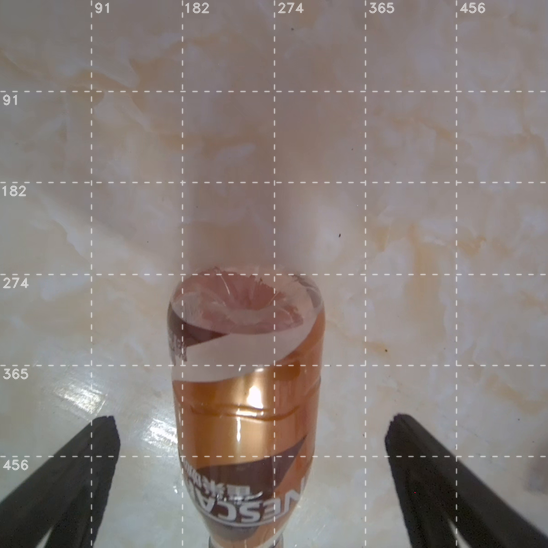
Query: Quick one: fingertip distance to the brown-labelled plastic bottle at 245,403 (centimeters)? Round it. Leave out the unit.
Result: 1
